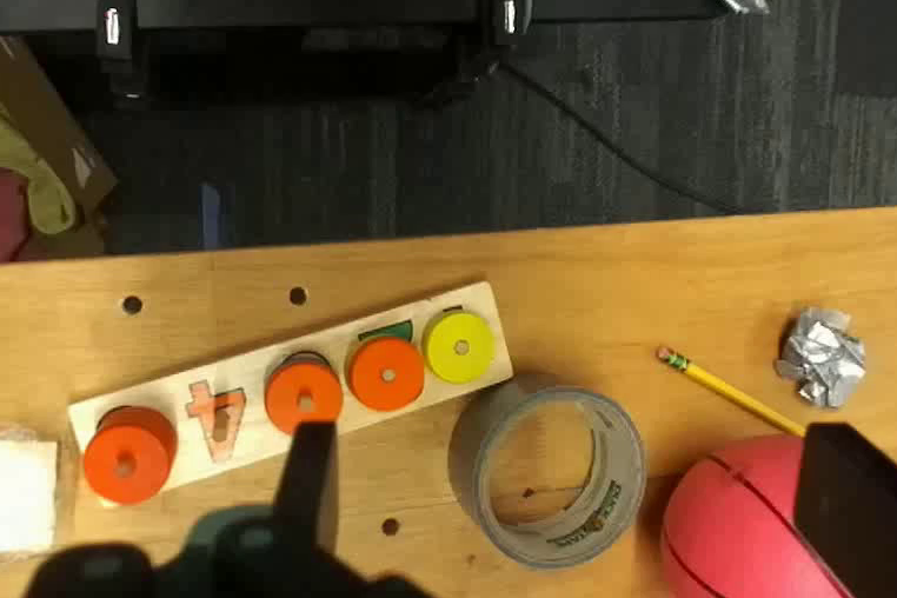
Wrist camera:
A grasp on the gray tape roll requires a jaw opening of about 9.8 cm.
The real-world distance between the ball at column 758, row 590 and the gray tape roll at column 553, row 543 is approximately 9.9 cm.
